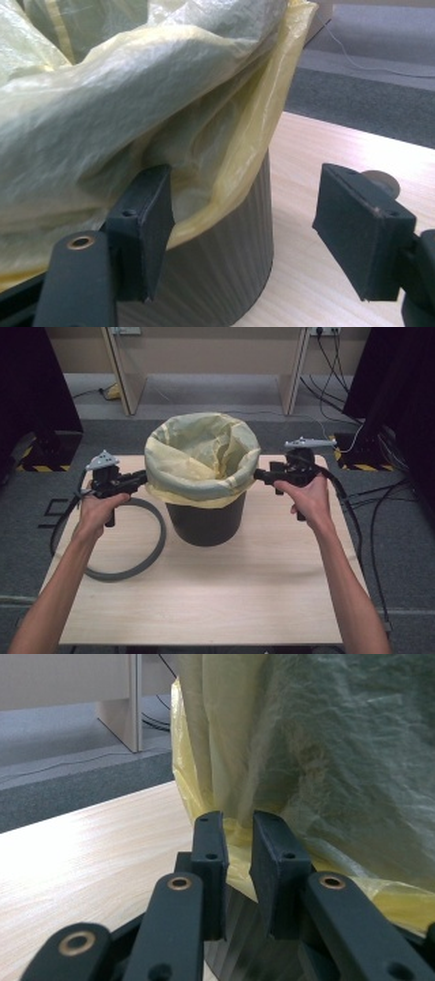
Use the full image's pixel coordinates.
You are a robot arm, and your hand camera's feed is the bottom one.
What distance is there between the bag at pixel <369, 756> and the spot at pixel <133, 707>?
[1] 23in
[2] 39in
[3] 14in
[4] 66in
[4]
What's the depth to the bag at pixel <369, 756>? Give it in inches. No need to be exact.
3in
depth of the spot at pixel <286, 791>
[1] 7in
[2] 4in
[2]
If I'm looking through this camera, how far away is the spot at pixel <417, 924>?
[1] 4in
[2] 17in
[3] 8in
[4] 2in
[1]
Using depth, how far is the spot at pixel <49, 696> from the spot at pixel <417, 924>?
[1] 122in
[2] 62in
[2]
Who's closer to the camera, the spot at pixel <13, 857> or the spot at pixel <92, 787>?
[1] the spot at pixel <13, 857>
[2] the spot at pixel <92, 787>
[1]
Tell me the distance from the viewpoint to the spot at pixel <49, 696>.
[1] 212in
[2] 104in
[3] 51in
[3]
Estimate the real-world distance between the spot at pixel <92, 787> and the spot at pixel <340, 767>.
[1] 59in
[2] 28in
[1]
